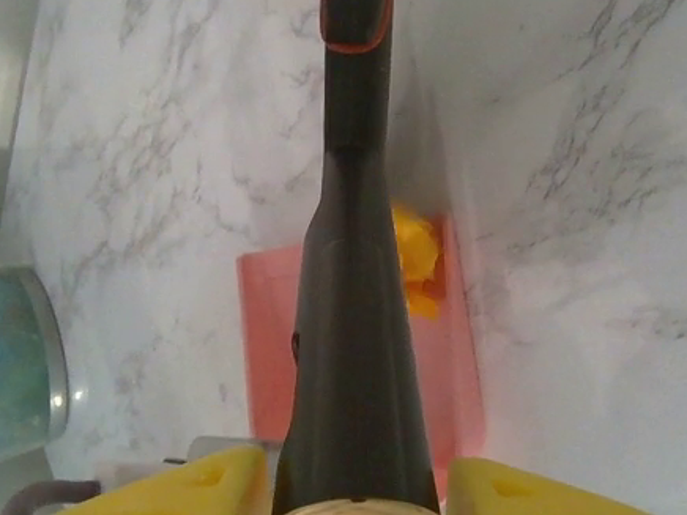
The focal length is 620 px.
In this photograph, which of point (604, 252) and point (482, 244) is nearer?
point (604, 252)

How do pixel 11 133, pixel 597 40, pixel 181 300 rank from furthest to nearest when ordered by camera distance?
pixel 11 133
pixel 181 300
pixel 597 40

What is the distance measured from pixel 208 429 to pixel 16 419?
32.2cm

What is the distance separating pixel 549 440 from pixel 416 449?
0.589 ft

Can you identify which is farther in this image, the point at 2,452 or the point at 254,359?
the point at 2,452

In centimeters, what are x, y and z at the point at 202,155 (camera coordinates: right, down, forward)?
(-9.3, -6.8, 41.0)

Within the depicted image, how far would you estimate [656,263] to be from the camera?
204mm

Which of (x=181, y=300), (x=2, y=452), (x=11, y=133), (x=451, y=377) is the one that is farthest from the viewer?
(x=11, y=133)

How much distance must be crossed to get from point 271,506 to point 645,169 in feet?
0.569

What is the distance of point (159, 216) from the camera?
0.466 metres

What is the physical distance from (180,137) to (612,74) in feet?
0.991

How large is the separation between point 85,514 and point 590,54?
8.09 inches

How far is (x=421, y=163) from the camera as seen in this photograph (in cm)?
27.3

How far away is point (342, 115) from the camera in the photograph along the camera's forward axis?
160 mm

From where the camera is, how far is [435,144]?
26.5cm

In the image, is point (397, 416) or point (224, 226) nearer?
point (397, 416)

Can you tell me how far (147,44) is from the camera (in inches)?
17.46

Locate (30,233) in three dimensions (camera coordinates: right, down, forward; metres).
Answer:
(-0.356, -0.027, 0.712)

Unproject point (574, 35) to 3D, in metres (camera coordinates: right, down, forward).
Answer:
(0.081, -0.078, 0.213)

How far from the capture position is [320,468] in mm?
81

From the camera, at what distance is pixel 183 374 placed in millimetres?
474

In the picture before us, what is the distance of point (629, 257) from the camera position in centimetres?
21.0

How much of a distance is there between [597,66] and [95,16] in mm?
434
